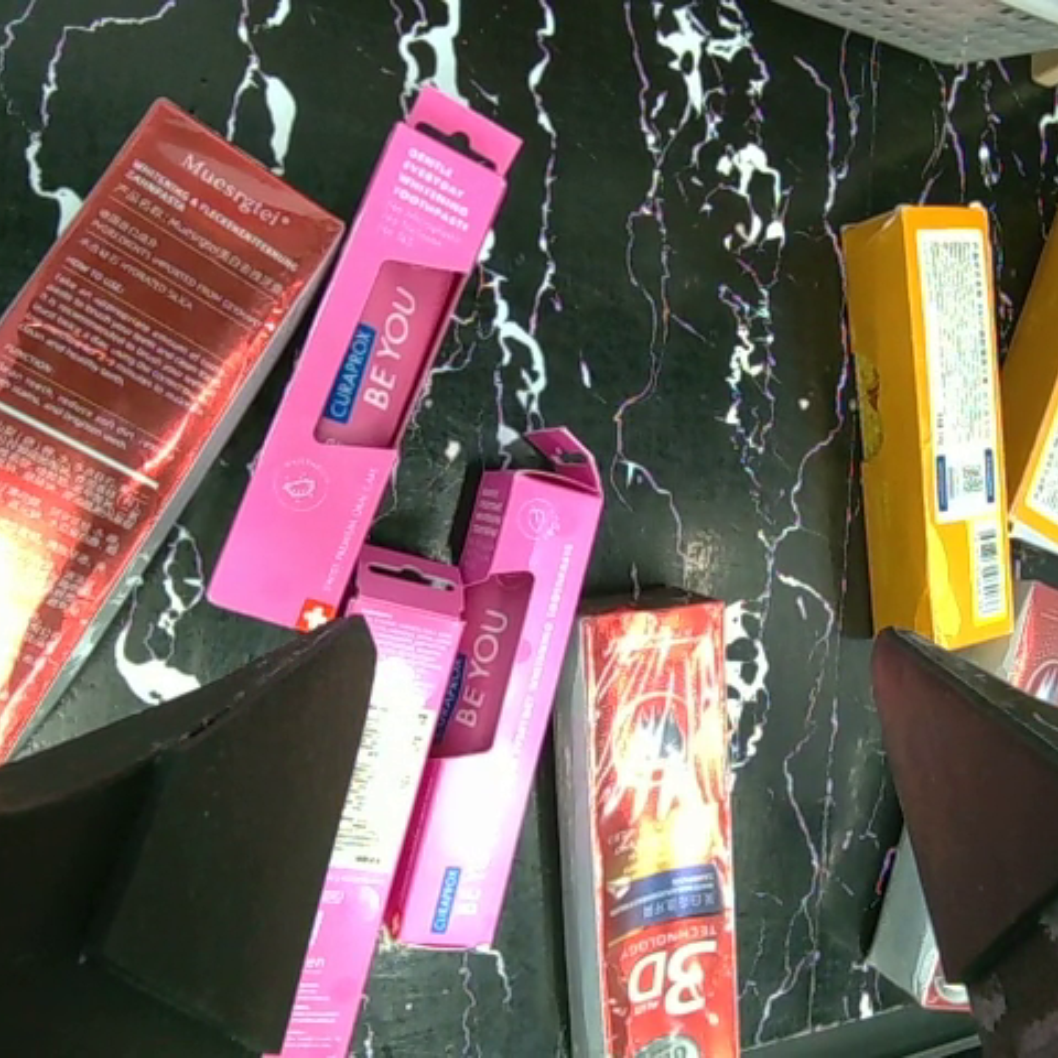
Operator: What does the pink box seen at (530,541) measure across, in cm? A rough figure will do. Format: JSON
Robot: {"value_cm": 3}
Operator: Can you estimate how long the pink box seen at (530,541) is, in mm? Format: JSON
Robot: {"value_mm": 176}
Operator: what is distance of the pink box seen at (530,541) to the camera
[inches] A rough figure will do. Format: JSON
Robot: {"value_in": 11}
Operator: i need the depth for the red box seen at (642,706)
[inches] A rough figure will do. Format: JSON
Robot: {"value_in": 12}
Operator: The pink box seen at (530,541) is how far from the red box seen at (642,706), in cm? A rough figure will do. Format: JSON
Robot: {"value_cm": 7}
